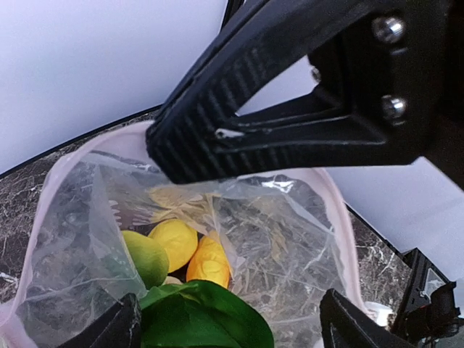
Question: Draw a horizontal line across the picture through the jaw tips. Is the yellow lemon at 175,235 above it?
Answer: Yes.

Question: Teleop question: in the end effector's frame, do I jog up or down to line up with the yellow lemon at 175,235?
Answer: Down.

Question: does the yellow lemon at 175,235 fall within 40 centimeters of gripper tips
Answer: Yes.

